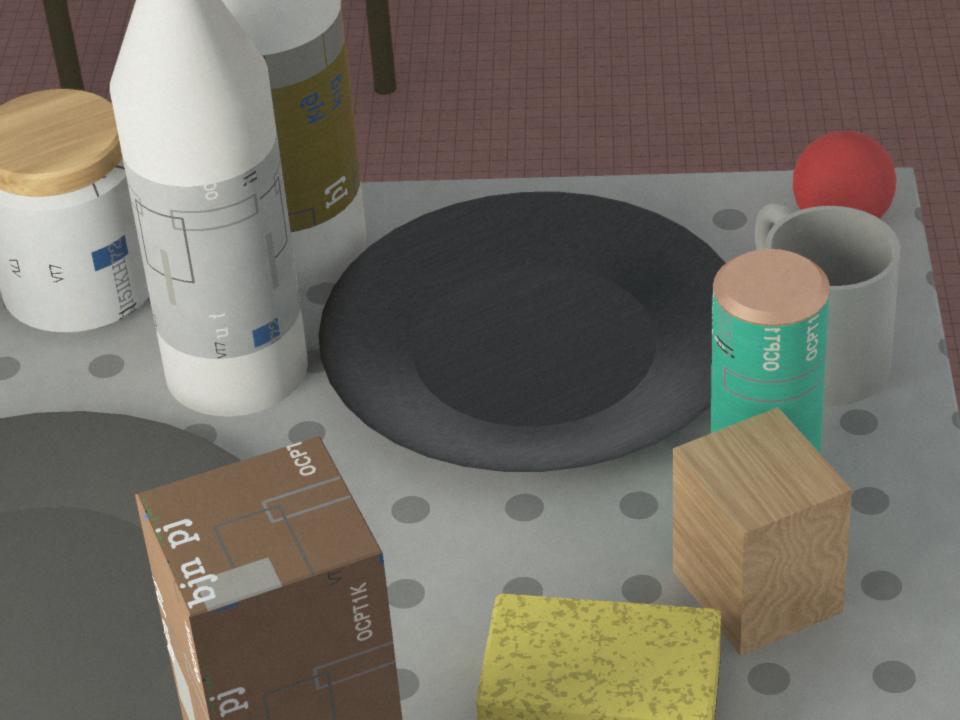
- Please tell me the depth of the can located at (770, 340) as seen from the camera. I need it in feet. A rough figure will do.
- 3 feet
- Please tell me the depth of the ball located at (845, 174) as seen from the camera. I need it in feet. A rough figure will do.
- 4 feet
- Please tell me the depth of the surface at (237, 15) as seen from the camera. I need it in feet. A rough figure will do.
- 4 feet
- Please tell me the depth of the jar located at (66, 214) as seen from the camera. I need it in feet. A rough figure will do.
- 4 feet
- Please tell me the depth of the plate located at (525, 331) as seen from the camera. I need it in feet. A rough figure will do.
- 4 feet
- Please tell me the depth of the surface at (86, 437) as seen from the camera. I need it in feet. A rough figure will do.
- 4 feet
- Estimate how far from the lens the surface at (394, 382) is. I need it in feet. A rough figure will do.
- 4 feet
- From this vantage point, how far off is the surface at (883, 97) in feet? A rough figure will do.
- 9 feet
